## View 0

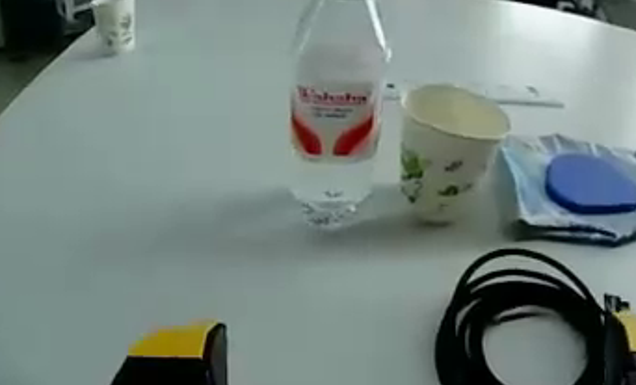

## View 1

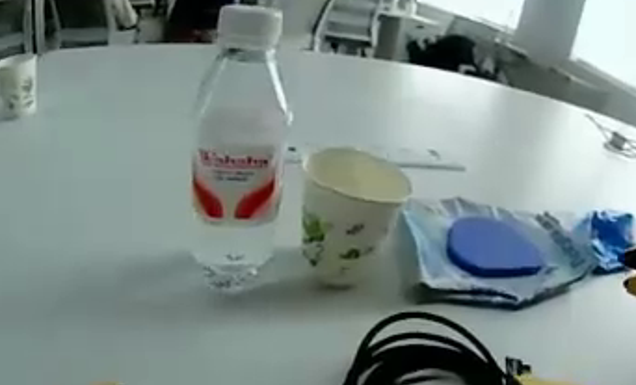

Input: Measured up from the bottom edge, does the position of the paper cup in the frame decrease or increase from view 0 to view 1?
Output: Decrease
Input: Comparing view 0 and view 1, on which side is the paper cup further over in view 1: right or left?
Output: Left
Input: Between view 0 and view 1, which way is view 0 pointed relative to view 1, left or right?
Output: Left
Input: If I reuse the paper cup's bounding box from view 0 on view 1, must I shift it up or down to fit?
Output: Down
